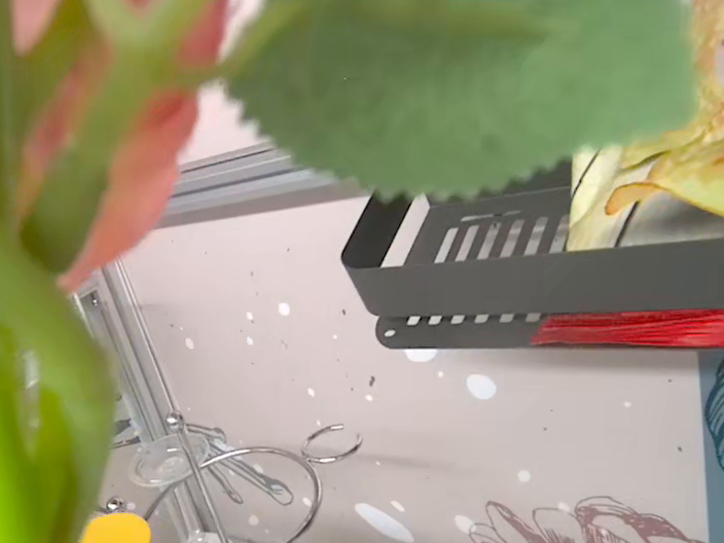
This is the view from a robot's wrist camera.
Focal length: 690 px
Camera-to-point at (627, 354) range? Approx. 545 mm.
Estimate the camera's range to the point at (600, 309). Approx. 353 mm.
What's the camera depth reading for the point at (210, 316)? Approx. 722 mm.
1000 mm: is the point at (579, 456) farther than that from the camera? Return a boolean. False
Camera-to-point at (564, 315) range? Approx. 375 mm.
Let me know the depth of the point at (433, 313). Approx. 399 mm.
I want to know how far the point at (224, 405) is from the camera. Approx. 764 mm.
